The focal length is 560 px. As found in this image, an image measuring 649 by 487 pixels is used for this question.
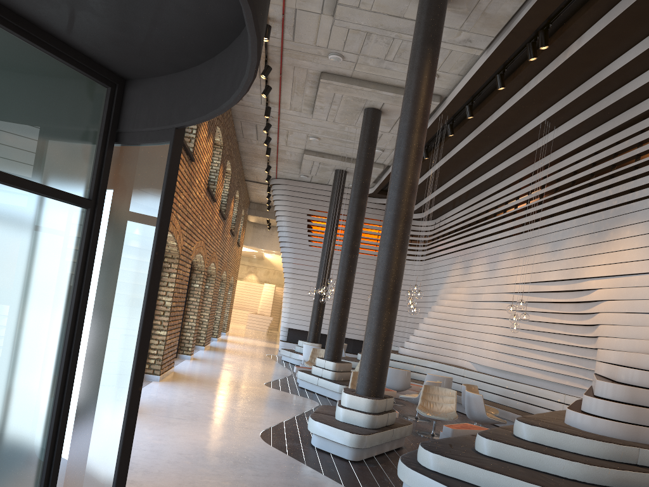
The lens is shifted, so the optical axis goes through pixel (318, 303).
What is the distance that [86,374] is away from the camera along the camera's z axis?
2975 mm

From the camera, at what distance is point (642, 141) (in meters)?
8.10

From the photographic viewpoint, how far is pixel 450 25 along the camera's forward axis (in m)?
7.98

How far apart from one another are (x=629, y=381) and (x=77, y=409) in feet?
18.1

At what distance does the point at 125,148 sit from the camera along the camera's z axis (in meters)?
2.99

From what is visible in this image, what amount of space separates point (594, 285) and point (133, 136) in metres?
7.76

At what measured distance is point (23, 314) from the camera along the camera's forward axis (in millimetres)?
2662

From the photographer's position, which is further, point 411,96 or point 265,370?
point 265,370

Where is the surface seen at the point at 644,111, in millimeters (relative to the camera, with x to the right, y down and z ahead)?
(4655, -2734, 7959)

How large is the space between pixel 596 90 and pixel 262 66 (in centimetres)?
591

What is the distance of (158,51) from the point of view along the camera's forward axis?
254 centimetres

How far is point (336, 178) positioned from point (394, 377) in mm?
7547

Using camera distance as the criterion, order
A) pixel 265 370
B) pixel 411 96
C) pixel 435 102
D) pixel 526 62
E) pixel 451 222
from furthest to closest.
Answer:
pixel 451 222 > pixel 265 370 > pixel 435 102 > pixel 526 62 > pixel 411 96

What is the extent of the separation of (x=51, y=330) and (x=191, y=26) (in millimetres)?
1608

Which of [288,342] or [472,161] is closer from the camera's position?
[472,161]

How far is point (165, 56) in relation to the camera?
2578mm

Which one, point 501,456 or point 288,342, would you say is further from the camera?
point 288,342

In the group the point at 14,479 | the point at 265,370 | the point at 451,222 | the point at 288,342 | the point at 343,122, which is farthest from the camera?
the point at 288,342

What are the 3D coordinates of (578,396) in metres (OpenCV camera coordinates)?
(4.66, 1.66, 10.00)

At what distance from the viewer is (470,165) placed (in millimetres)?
13526

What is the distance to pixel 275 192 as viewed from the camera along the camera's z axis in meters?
20.2

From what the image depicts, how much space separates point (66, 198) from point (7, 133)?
40 centimetres

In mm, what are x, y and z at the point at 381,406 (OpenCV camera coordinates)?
(807, 1290, 7061)
